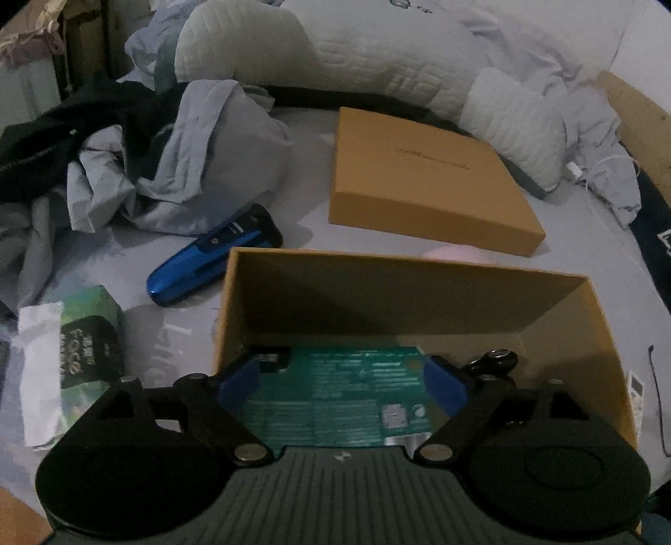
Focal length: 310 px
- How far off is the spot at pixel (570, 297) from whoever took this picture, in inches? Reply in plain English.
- The camera is 9.2 inches from the spot at pixel (570, 297).
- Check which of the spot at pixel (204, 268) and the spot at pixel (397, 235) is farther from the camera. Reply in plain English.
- Probably the spot at pixel (397, 235).
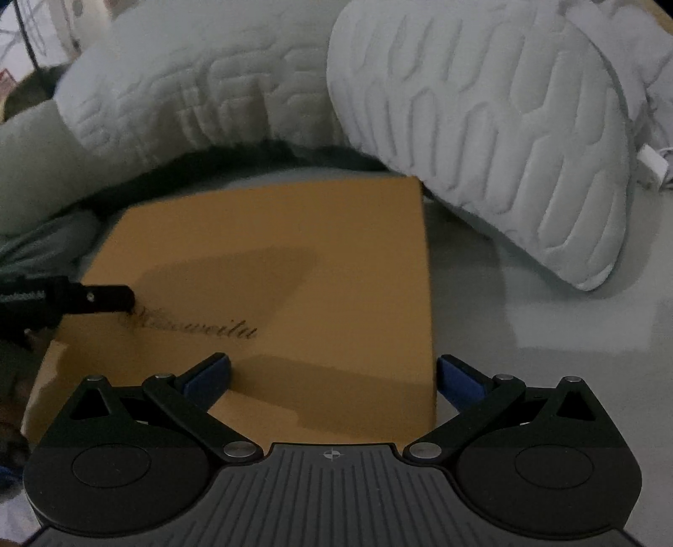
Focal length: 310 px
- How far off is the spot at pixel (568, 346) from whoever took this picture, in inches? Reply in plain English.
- The camera is 6.0 inches from the spot at pixel (568, 346).
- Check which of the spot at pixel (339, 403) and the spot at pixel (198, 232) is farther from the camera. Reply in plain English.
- Probably the spot at pixel (198, 232).
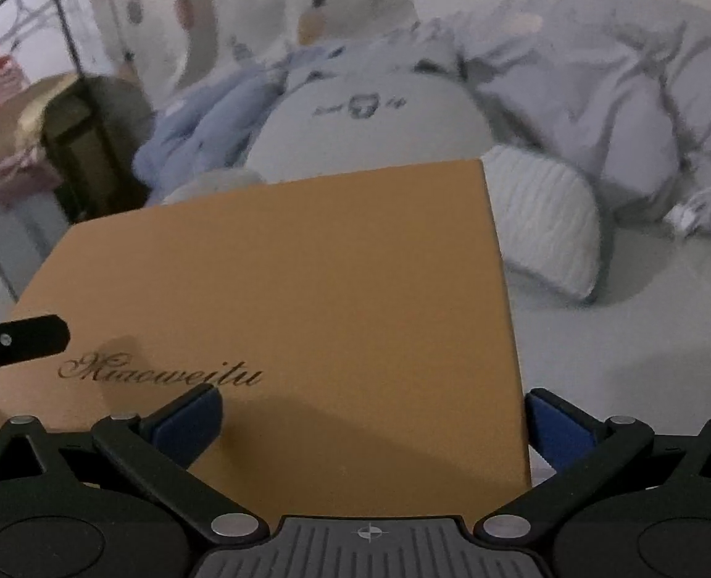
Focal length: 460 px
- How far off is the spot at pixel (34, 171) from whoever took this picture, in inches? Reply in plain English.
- The camera is 43.0 inches from the spot at pixel (34, 171).
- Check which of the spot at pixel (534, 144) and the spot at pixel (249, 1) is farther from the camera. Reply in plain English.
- Probably the spot at pixel (249, 1).
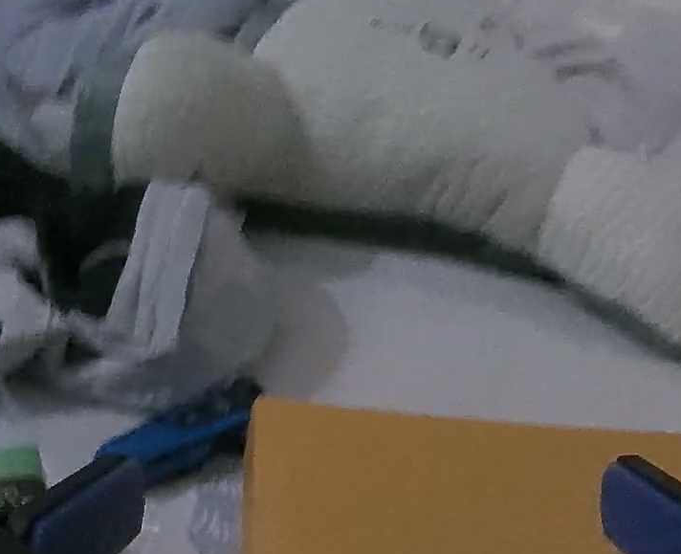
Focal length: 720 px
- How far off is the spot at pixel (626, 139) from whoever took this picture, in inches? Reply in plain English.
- The camera is 38.7 inches from the spot at pixel (626, 139).
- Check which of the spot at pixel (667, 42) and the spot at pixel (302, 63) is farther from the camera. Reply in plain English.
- Probably the spot at pixel (667, 42).
